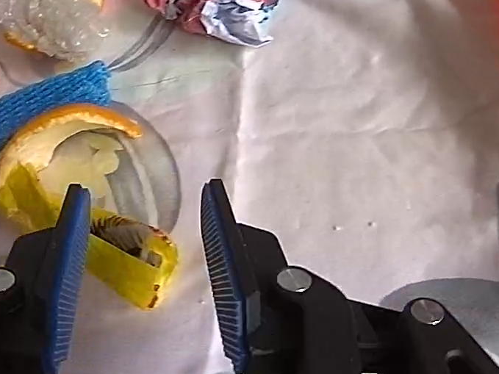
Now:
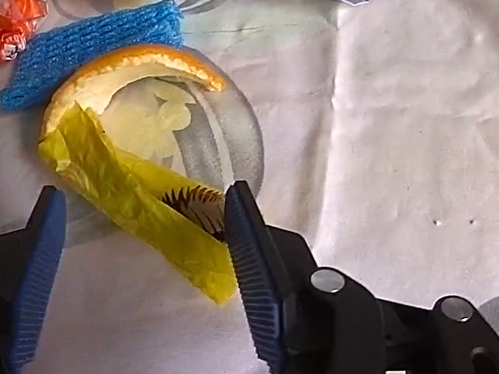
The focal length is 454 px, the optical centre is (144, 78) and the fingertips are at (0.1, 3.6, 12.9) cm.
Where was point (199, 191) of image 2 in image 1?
[114, 219]
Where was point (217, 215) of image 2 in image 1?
[128, 236]
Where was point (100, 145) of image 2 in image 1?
[36, 193]
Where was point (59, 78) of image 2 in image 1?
[6, 139]
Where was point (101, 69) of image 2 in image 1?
[34, 129]
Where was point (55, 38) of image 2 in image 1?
[5, 104]
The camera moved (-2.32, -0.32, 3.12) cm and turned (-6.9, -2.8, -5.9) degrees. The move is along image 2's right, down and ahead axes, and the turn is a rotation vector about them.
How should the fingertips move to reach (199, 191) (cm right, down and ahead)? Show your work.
Match in image 1: (114, 219)
Lens distortion: small
Corrected for the turn = (114, 219) rotated by (6.9, 2.8, 5.9) degrees = (126, 158)
Disparity in x = 126 - 199 = -73 px
Pixels from centre = 126 - 144 = -18 px
Depth = (focal length * move right - pixels from centre * move ahead) / disparity = (454 * (-2.32) - (-18) * 3.12) / (-73) = (-1053.28 - (-56.16)) / (-73) = -997.12 / (-73) = 13.7 cm
Right of the camera = (x - centre x) * depth / focal length = (199 - 144) * 13.7 / 454 = 1.7 cm
Down from the camera = (y - centre y) * depth / focal length = (191 - 78) * 13.7 / 454 = 3.4 cm
Offset = (right, down, depth) - fingertips = (1.7, 3.4, 13.7) - (0.1, 3.6, 12.9) = (1.6, -0.2, 0.8) cm
Is that point where the fingertips would close? maybe
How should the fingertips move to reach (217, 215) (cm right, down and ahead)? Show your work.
Match in image 1: (128, 236)
Lens distortion: small
Corrected for the turn = (128, 236) rotated by (6.9, 2.8, 5.9) degrees = (137, 176)
Disparity in x = 137 - 217 = -80 px
Pixels from centre = 137 - 144 = -7 px
Depth = (focal length * move right - pixels from centre * move ahead) / disparity = (454 * (-2.32) - (-7) * 3.12) / (-80) = (-1053.28 - (-21.84)) / (-80) = -1031.44 / (-80) = 12.9 cm
Right of the camera: about 2.2 cm
Down from the camera: about 4.1 cm
Offset = (right, down, depth) - fingertips = (2.2, 4.1, 12.9) - (0.1, 3.6, 12.9) = (2.1, 0.5, 0.0) cm
Is that point where the fingertips would close? maybe
